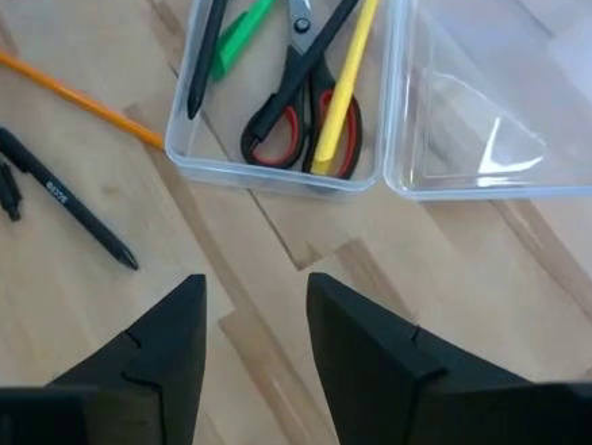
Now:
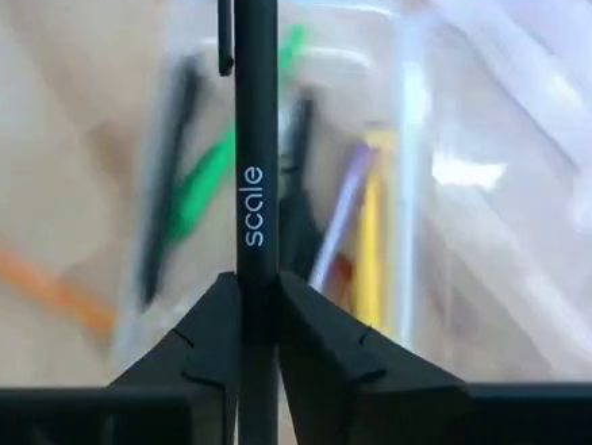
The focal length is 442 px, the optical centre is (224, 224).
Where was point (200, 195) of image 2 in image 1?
[236, 42]
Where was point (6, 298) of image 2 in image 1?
[83, 121]
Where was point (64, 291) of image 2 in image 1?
[128, 116]
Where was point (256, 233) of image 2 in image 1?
moved
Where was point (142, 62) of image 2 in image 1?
out of view
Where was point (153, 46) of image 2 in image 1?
out of view
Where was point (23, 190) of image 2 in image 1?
[98, 45]
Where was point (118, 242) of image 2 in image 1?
[170, 82]
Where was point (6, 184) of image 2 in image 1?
[85, 42]
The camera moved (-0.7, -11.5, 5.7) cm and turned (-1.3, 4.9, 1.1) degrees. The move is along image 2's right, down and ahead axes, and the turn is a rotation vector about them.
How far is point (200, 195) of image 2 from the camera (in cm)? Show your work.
In image 1: (236, 42)
Lens distortion: small
Corrected for the turn = (236, 42) rotated by (1.3, -4.9, -1.1) degrees = (194, 30)
Parallax in y = 30 - 195 = -165 px
Pixels from centre = 30 - 224 = -194 px
Depth = (focal length * move down - pixels from centre * move ahead) / parallax = (442 * (-11.5) - (-194) * 5.7) / (-165) = (-5083 - (-1105.8)) / (-165) = -3977.2 / (-165) = 24.1 cm
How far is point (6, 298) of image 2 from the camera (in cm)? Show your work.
In image 1: (83, 121)
Lens distortion: small
Corrected for the turn = (83, 121) rotated by (1.3, -4.9, -1.1) degrees = (37, 110)
Parallax in y = 110 - 298 = -188 px
Pixels from centre = 110 - 224 = -114 px
Depth = (focal length * move down - pixels from centre * move ahead) / parallax = (442 * (-11.5) - (-114) * 5.7) / (-188) = (-5083 - (-649.8)) / (-188) = -4433.2 / (-188) = 23.6 cm
